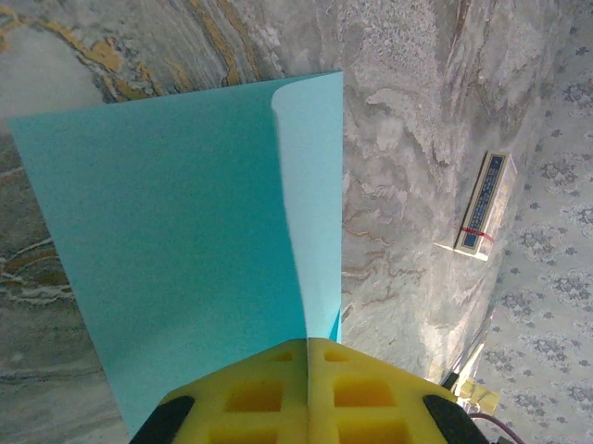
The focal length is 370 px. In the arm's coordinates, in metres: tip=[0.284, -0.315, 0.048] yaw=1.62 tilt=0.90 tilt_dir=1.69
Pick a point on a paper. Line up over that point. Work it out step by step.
Paper: at (200, 265)
Going straight down, the gripper lands at: (230, 315)
Error right in the image ≈ -0.009 m
Error up in the image ≈ 0.020 m
Image right, in the arm's axes = (cos(yaw), sin(yaw)) = (cos(1.62), sin(1.62)) = (-0.049, 0.999)
Image up, in the arm's axes = (-sin(yaw), cos(yaw)) = (-0.999, -0.049)
Move = error right · image right + error up · image up = -0.009 · (-0.049, 0.999) + 0.020 · (-0.999, -0.049) = (-0.020, -0.010) m
New position = tip + move = (0.284, -0.315) + (-0.020, -0.010) = (0.264, -0.325) m
Length of the move = √((-0.020)² + (-0.010)²) = 0.022 m
Lined up before moving (within 0.02 m)? 0.022 ≥ 0.02, so no
